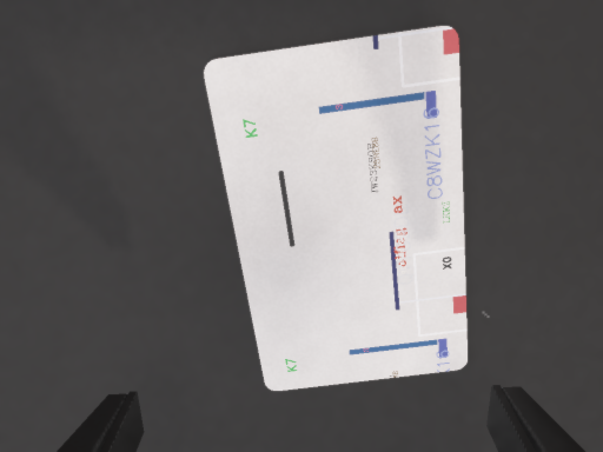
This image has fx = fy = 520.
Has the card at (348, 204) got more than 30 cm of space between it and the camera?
nope
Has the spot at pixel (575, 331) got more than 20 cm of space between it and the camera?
nope
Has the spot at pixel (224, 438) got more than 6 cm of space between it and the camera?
yep
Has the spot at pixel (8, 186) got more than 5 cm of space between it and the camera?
yep
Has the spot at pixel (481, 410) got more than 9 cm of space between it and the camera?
yep
